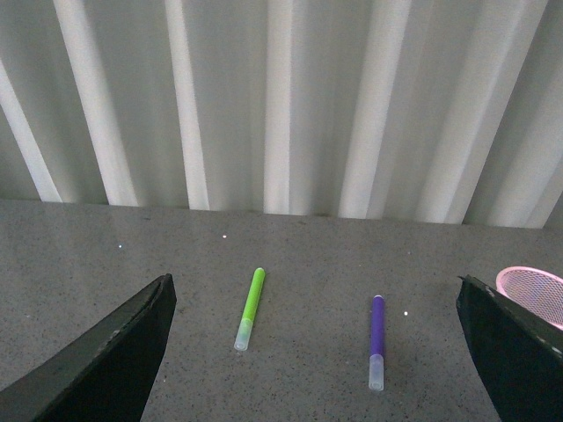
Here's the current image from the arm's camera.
1. Which horizontal direction in the image must a gripper holding the purple pen at (378, 305) go to deliver it to the green marker at (244, 329), right or left?
left
2. When the green marker at (244, 329) is pulled away from the purple pen at (378, 305), which side of the green marker at (244, 329) goes first, right or left?
left
